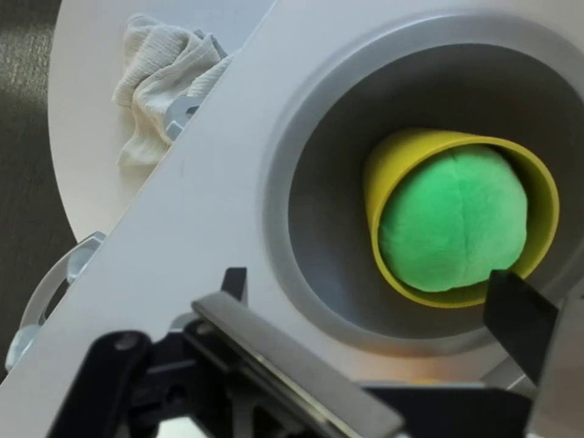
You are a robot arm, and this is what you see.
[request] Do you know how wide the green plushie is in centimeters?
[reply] 6.2 centimeters
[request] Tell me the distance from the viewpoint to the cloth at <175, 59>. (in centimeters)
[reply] 55.4 centimeters
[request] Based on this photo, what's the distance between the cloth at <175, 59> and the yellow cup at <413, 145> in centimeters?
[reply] 44.7 centimeters
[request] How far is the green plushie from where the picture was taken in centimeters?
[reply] 17.0 centimeters
